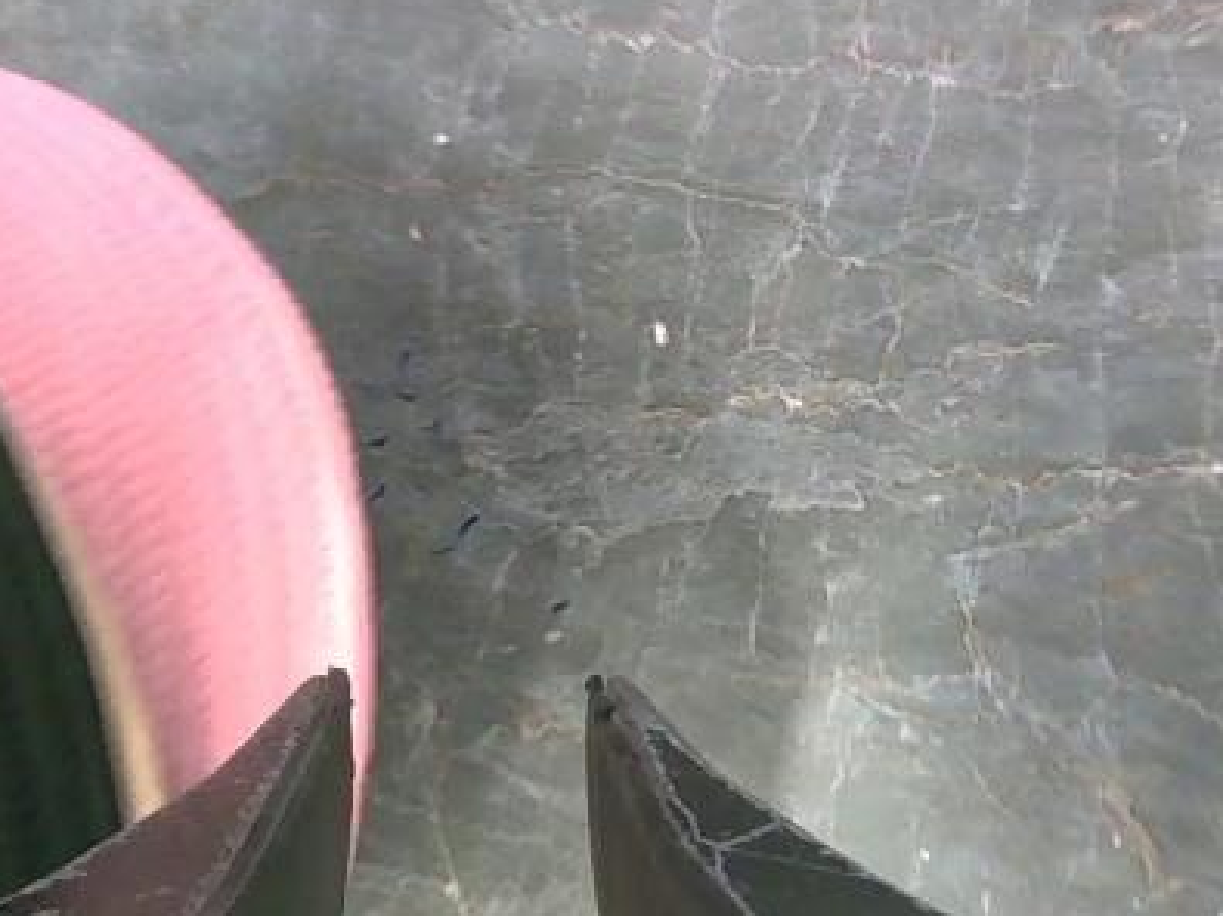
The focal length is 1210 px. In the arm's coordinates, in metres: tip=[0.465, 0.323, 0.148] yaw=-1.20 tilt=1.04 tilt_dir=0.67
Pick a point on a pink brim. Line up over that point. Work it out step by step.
Pink brim: pixel (156, 372)
Where the gripper would land: (741, 699)
Gap right in the picture ≈ -0.056 m
Gap up in the picture ≈ 0.051 m
Picture right, in the arm's axes = (cos(yaw), sin(yaw)) = (cos(-1.20), sin(-1.20)) = (0.362, -0.932)
Picture up, in the arm's axes = (-sin(yaw), cos(yaw)) = (0.932, 0.362)
Move = gap right · picture right + gap up · picture up = -0.056 · (0.362, -0.932) + 0.051 · (0.932, 0.362) = (0.027, 0.071) m
Target = tip + move = (0.465, 0.323) + (0.027, 0.071) = (0.492, 0.394) m
Distance to move = √(0.027² + 0.071²) = 0.076 m
Already lined up (within 0.02 m)? 0.076 ≥ 0.02, so no
